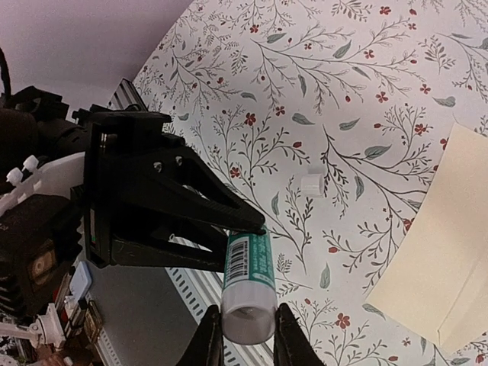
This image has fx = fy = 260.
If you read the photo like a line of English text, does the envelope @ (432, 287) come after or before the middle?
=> after
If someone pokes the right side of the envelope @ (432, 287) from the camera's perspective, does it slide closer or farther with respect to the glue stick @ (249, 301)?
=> closer
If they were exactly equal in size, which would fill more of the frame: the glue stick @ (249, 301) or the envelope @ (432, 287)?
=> the glue stick
